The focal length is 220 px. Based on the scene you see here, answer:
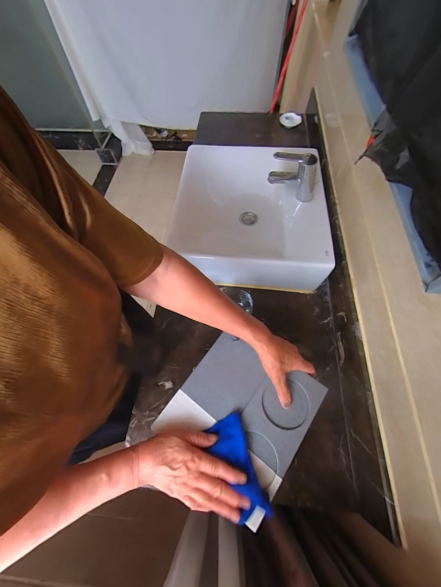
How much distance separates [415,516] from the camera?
321 millimetres

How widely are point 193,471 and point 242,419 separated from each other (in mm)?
106

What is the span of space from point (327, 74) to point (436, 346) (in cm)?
100.0

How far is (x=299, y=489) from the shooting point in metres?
0.440

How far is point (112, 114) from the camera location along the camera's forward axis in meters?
1.501

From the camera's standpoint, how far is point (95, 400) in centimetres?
24.3

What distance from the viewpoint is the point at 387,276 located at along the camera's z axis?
1.302 feet

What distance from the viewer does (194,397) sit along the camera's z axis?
0.403 metres

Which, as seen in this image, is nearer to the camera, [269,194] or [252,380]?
[252,380]

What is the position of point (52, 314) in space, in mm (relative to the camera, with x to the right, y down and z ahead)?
(-137, 17, 180)

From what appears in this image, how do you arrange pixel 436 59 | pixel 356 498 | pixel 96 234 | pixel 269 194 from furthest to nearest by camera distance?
pixel 269 194, pixel 356 498, pixel 436 59, pixel 96 234

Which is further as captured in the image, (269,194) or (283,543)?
(269,194)

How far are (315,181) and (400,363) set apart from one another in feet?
1.433

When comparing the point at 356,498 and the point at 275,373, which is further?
the point at 356,498

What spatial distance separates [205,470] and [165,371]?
0.812 feet

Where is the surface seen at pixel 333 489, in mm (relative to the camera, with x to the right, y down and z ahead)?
(221, 385, 429)

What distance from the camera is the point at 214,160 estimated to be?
0.692 metres

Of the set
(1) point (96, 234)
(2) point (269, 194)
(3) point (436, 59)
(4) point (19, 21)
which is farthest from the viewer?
(4) point (19, 21)

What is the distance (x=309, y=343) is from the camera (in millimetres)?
554

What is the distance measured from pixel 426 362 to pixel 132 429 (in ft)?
1.839

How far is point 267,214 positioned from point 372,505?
67.3 centimetres

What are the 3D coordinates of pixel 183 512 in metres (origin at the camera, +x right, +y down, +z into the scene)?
(-0.119, 0.696, 0.697)

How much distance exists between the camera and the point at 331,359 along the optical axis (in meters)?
0.531
